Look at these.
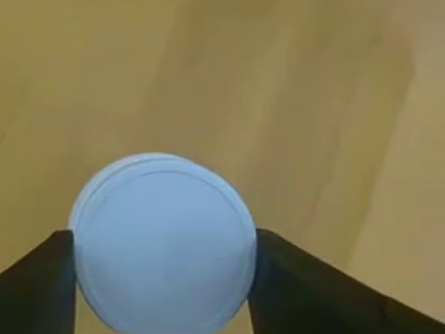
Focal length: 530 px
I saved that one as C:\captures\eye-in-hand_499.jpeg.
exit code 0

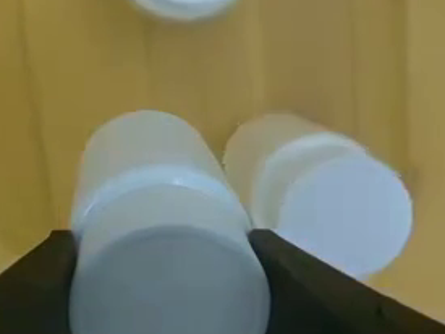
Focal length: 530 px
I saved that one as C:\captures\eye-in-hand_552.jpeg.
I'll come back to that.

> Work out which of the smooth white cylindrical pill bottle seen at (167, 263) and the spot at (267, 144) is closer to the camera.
Comparing how far the smooth white cylindrical pill bottle seen at (167, 263) and the spot at (267, 144) are from the camera, the nearer is the smooth white cylindrical pill bottle seen at (167, 263).
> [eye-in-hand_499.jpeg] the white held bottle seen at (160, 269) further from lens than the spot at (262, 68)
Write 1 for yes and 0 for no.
0
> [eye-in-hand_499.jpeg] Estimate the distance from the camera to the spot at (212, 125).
The spot at (212, 125) is at a depth of 8.2 in.
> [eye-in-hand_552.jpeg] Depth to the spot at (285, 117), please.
From the lens, the spot at (285, 117) is about 8.0 in away.
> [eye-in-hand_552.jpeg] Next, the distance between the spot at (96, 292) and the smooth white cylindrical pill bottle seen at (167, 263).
From the spot at (96, 292) to the smooth white cylindrical pill bottle seen at (167, 263) it is 0.5 in.
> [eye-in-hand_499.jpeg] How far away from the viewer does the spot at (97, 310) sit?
The spot at (97, 310) sits 3.8 in from the camera.
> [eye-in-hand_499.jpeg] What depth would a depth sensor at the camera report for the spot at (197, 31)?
Seen from the camera, the spot at (197, 31) lies at a depth of 8.1 in.
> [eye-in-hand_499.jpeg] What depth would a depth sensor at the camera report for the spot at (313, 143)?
In camera coordinates, the spot at (313, 143) has a depth of 8.6 in.
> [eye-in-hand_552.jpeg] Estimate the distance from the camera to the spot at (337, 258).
The picture puts the spot at (337, 258) at a depth of 5.8 in.
